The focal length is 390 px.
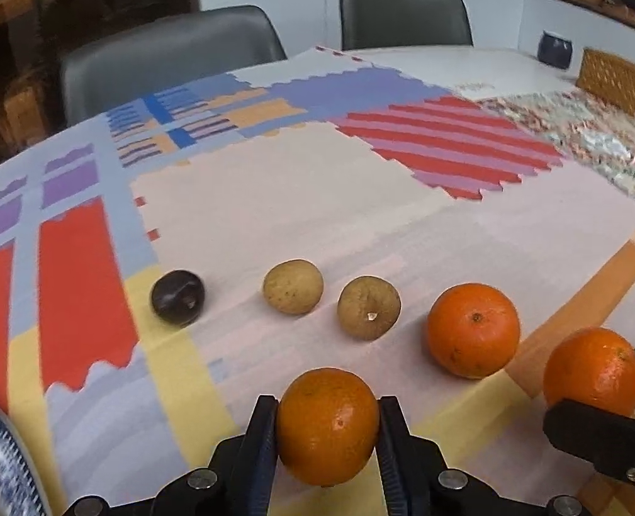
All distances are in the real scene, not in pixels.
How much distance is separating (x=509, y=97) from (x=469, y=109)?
13.2cm

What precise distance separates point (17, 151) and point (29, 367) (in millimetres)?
1160

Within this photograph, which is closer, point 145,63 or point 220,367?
point 220,367

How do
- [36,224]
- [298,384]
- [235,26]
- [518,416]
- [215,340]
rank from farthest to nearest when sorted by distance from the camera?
[235,26] > [36,224] > [215,340] > [518,416] > [298,384]

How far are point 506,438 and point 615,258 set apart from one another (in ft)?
0.580

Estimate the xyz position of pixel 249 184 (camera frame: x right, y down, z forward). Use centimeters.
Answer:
(-4.9, -5.5, 27.8)

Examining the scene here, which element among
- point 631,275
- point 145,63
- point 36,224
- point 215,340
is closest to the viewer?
point 215,340

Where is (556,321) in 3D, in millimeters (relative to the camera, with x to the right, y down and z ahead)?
(129, 30, 178)

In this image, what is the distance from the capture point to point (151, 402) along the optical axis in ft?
0.493

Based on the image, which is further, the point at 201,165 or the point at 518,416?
the point at 201,165

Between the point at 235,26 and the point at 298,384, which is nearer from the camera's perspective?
the point at 298,384

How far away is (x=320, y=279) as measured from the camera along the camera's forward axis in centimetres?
17.9

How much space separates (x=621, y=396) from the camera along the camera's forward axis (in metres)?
0.092

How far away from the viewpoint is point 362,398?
105 millimetres

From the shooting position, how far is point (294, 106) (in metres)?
0.398

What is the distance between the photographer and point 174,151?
1.087ft

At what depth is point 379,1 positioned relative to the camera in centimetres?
75.8

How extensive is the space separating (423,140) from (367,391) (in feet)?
0.913

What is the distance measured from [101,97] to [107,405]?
0.508m

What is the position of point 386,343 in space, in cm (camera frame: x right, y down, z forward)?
(3.1, 3.9, 17.2)

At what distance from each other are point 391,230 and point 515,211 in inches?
3.93

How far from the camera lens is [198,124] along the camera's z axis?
376 millimetres

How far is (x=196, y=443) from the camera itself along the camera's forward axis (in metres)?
0.137
